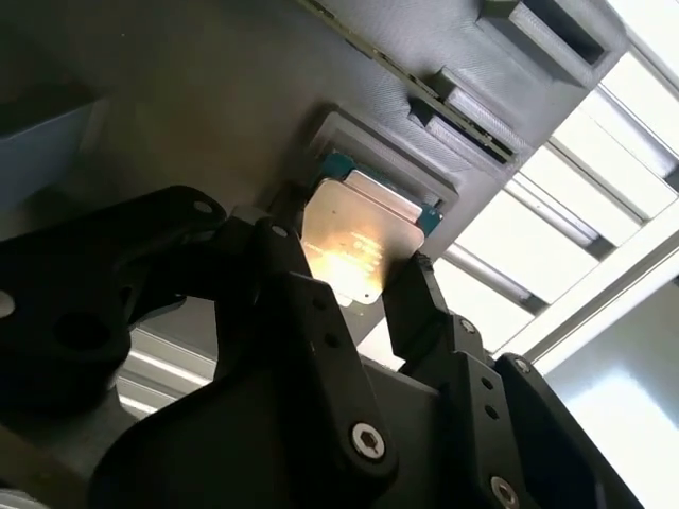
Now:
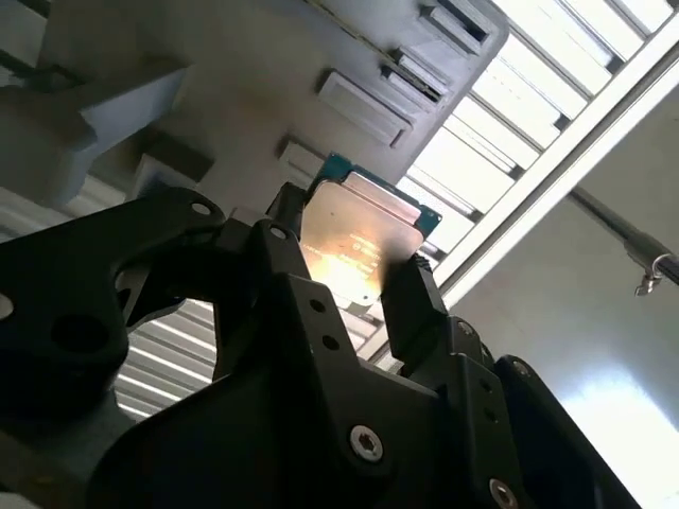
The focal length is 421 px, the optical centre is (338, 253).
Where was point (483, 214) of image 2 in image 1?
[547, 304]
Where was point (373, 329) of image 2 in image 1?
hidden
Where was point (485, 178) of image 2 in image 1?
[553, 253]
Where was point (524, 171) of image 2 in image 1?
[614, 248]
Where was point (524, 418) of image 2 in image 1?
on the gripper
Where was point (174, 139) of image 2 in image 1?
[87, 209]
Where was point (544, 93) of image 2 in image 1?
[660, 139]
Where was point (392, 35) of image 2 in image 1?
[429, 51]
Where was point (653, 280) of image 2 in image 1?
out of view
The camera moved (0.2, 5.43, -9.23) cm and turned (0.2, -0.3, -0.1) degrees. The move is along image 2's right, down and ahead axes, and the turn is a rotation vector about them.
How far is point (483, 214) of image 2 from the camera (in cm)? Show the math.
Match in image 1: (547, 304)
Lens distortion: small
Without the rotation = (547, 304) rotated by (-0.2, 0.3, 0.1) degrees = (550, 306)
Parallax in y = 306 - 214 = 92 px
Pixels from centre = 306 - 253 = 53 px
Depth = (focal length * move down - pixels from centre * move ahead) / parallax = (421 * 5.43 - 53 * (-9.23)) / 92 = (2286.03 - (-489.19)) / 92 = 2775.22 / 92 = 30.2 cm
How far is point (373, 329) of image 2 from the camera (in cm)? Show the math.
Match in image 1: hidden, so can't triangulate
Estimated depth ≈ 35.5 cm
